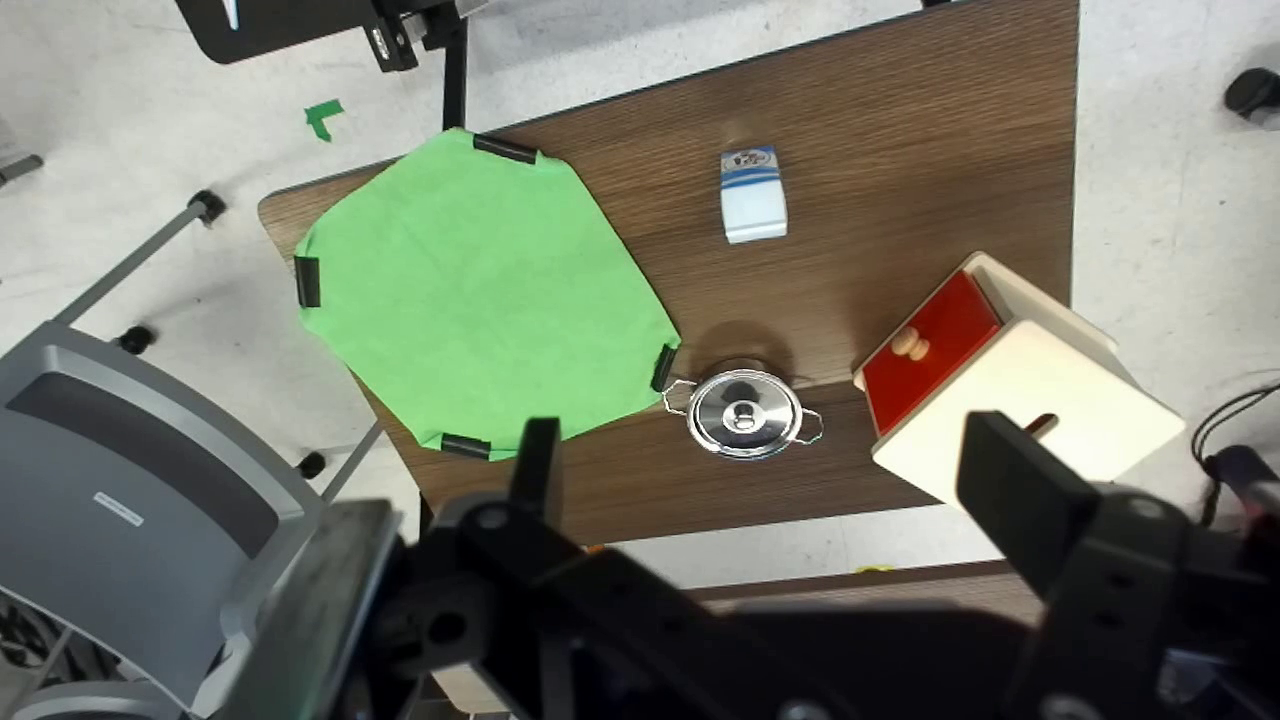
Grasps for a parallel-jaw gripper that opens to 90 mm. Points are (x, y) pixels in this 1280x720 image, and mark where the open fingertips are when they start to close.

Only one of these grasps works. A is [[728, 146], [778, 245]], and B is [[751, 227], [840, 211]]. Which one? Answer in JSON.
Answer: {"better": "A", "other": "finger_hits_object"}

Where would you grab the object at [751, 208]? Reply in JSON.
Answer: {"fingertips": [[709, 206], [798, 189]]}

